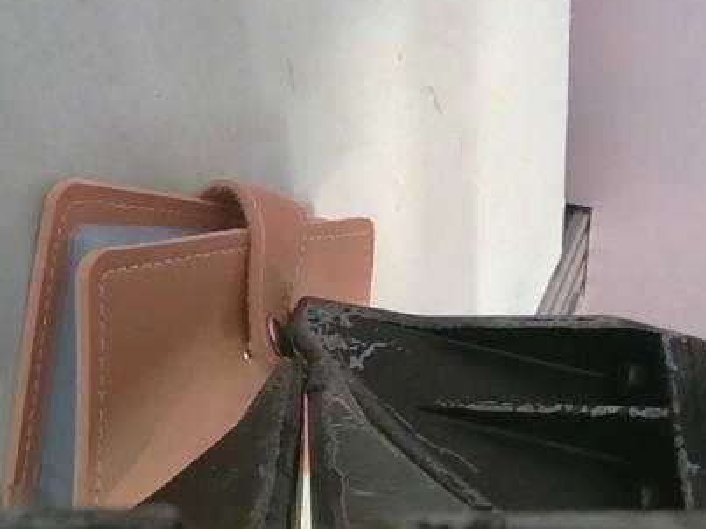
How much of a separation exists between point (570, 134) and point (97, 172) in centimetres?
50.7

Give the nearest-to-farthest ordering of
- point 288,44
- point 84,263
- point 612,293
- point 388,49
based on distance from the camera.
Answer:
point 84,263
point 288,44
point 388,49
point 612,293

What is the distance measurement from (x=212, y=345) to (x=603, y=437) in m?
0.079

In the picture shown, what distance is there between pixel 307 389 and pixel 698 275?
0.574m

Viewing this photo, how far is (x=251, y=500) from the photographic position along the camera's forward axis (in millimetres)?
78

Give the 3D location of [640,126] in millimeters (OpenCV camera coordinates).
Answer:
(210, -101, 567)

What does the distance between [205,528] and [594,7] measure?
531mm

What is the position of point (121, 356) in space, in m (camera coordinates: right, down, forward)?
(-0.039, 0.016, 0.125)

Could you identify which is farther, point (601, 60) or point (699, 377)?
point (601, 60)

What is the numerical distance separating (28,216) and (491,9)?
254 millimetres

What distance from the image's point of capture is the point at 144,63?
151mm

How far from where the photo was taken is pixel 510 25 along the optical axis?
36.3 centimetres

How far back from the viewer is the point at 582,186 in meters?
0.621

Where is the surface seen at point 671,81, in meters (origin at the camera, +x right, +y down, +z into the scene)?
(0.220, -0.127, 0.536)

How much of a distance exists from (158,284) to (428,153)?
7.29 inches

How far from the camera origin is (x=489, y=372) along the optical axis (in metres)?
0.164

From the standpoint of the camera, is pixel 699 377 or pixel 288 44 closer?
pixel 699 377

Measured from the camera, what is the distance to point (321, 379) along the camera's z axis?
0.128 m

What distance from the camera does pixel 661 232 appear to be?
61.4cm

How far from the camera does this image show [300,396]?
0.396ft

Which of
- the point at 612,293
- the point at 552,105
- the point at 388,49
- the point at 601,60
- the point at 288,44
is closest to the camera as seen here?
the point at 288,44

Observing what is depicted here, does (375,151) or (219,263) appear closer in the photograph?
(219,263)

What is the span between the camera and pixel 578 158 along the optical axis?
0.606 m
